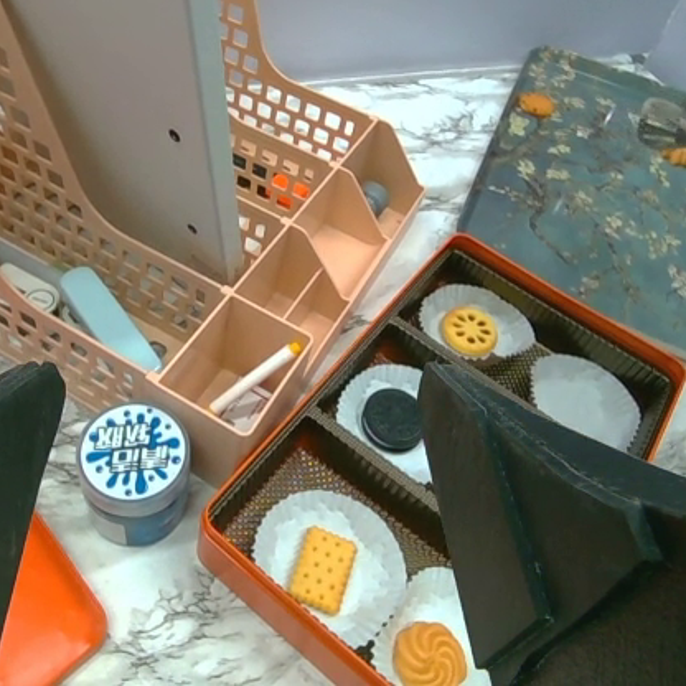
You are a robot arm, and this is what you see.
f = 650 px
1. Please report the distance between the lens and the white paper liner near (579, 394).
around 50.0 cm
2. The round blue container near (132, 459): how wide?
around 6.0 cm
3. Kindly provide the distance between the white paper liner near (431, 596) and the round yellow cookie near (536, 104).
around 59.4 cm
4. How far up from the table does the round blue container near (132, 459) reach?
around 6.7 cm
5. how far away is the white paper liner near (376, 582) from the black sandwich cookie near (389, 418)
around 11.2 cm
